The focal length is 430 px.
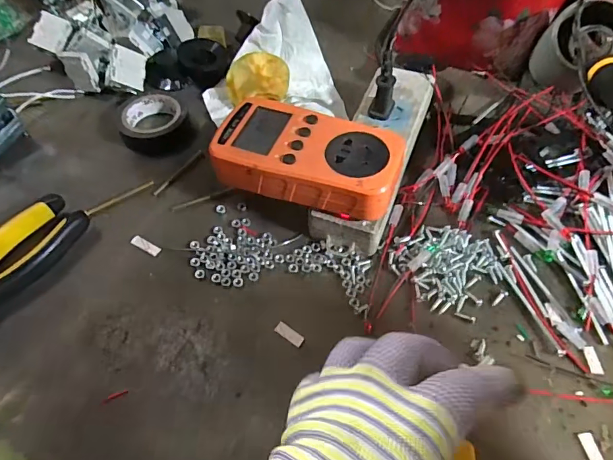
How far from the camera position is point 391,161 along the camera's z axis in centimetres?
27.8

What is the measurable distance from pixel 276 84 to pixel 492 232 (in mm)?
220

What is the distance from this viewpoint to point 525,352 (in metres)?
0.279

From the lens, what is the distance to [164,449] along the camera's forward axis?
0.247 m

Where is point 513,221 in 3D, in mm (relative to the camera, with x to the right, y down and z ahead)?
(159, -6, 329)

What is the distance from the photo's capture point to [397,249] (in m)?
0.316

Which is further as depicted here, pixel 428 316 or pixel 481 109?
pixel 481 109

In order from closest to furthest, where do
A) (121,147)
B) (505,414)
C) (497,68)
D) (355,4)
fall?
(505,414), (121,147), (497,68), (355,4)

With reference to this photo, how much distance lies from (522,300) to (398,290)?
0.087m

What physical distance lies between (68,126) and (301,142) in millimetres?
245

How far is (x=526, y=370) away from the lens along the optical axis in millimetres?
273

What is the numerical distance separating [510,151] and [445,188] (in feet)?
0.213

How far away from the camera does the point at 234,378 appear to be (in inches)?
10.68

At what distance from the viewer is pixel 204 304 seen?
0.974ft

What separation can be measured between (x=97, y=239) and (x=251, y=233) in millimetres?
114

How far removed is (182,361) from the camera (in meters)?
0.275

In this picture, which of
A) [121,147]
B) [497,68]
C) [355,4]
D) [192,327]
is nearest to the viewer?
[192,327]

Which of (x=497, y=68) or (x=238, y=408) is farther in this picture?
(x=497, y=68)

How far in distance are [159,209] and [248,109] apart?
0.106 m

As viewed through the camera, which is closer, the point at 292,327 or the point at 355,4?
the point at 292,327

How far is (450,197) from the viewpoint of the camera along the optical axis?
342 mm

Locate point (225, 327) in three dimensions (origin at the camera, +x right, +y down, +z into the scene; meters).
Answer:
(-0.054, 0.065, 0.288)

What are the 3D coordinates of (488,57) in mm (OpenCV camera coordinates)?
(178, -168, 418)
